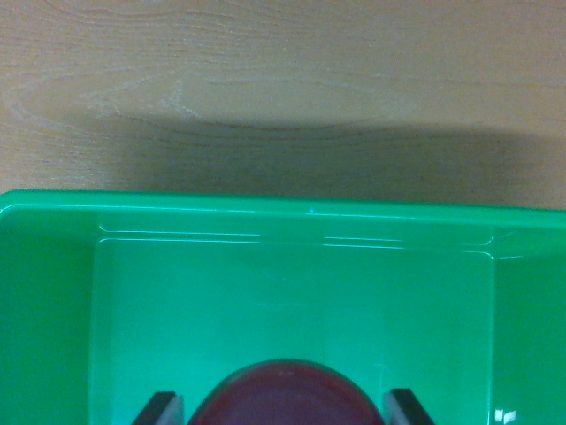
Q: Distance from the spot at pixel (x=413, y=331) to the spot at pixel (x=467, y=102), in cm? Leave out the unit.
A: 20.3
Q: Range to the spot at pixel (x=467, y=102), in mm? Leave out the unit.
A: 471
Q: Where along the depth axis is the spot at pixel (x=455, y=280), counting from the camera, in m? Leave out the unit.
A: 0.467
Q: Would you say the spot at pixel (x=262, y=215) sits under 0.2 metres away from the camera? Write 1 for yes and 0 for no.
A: 0
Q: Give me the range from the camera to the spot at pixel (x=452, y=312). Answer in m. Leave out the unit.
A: 0.466
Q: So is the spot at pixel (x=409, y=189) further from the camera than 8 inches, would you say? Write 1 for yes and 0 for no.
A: 1
